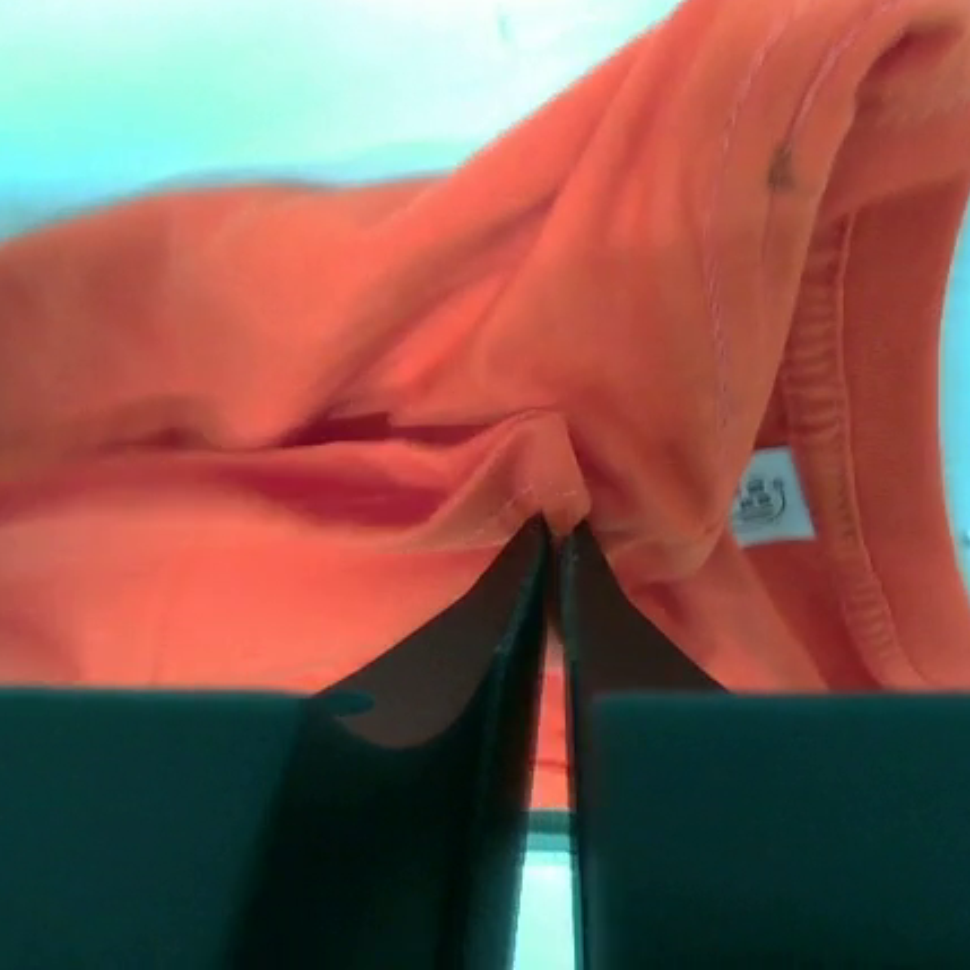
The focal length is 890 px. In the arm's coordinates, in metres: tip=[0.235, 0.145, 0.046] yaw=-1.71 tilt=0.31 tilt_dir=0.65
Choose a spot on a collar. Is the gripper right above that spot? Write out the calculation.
Collar: pixel (821, 387)
Where the gripper would land: (566, 510)
Gap right in the picture ≈ 0.040 m
Gap up in the picture ≈ 0.014 m
Picture right, in the arm's axes = (cos(yaw), sin(yaw)) = (cos(-1.71), sin(-1.71)) = (-0.139, -0.990)
Picture up, in the arm's axes = (-sin(yaw), cos(yaw)) = (0.990, -0.139)
Move = gap right * picture right + gap up * picture up = 0.040 * (-0.139, -0.990) + 0.014 * (0.990, -0.139) = (0.008, -0.042) m
Goal = tip + move = (0.235, 0.145) + (0.008, -0.042) = (0.243, 0.103) m
Length of the move = sqrt(0.008^2 + (-0.042)^2) = 0.043 m
Lined up (within 0.02 m)? 0.043 >= 0.02, so no
